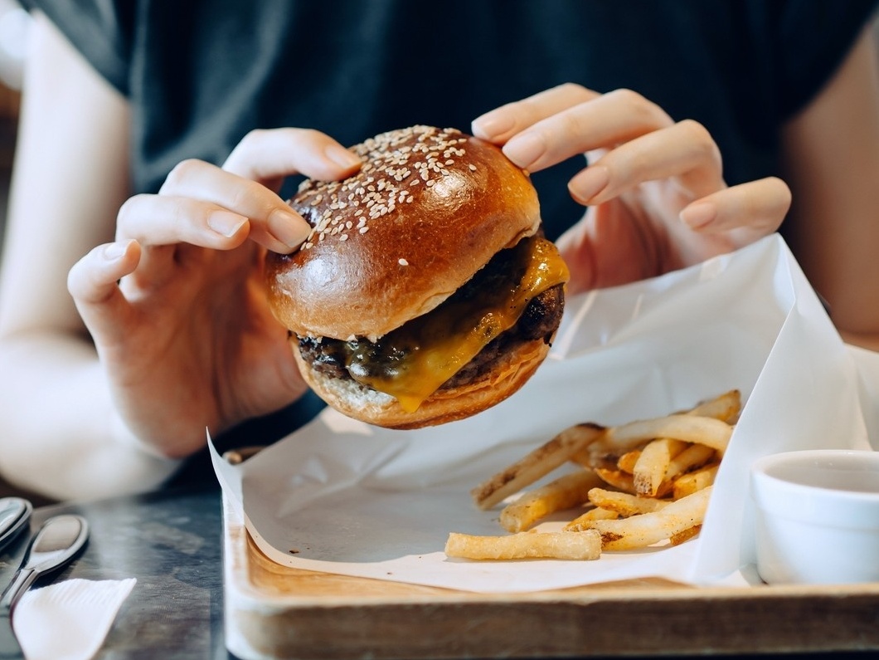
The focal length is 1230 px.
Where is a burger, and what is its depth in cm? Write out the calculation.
Pixel: (419, 281)
Edges: (361, 419), (479, 142)
Size in the image = √((479 - 361)² + (419 - 142)²) = 301 px
Physical size ≈ 11.0 cm
Depth = focal length · physical size / size in the image = 1230 · 11.0 / 301 = 45.0 cm
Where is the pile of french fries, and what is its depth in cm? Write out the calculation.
Pixel: (609, 487)
Edges: (445, 548), (730, 435)
Size in the image = √((730 - 445)² + (548 - 435)²) = 307 px
Physical size ≈ 11.0 cm
Depth = focal length · physical size / size in the image = 1230 · 11.0 / 307 = 44.1 cm
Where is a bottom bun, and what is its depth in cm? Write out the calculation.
Pixel: (437, 402)
Edges: (324, 400), (536, 370)
Size in the image = √((536 - 324)² + (400 - 370)²) = 214 px
Physical size ≈ 7.9 cm
Depth = focal length · physical size / size in the image = 1230 · 7.9 / 214 = 45.4 cm
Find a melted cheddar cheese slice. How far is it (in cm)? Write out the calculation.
Pixel: (456, 326)
Edges: (370, 386), (560, 256)
Size in the image = √((560 - 370)² + (386 - 256)²) = 230 px
Physical size ≈ 8.4 cm
Depth = focal length · physical size / size in the image = 1230 · 8.4 / 230 = 44.9 cm
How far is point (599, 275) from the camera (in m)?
0.600
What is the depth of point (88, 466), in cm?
59.8
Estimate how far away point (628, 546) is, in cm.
40.9
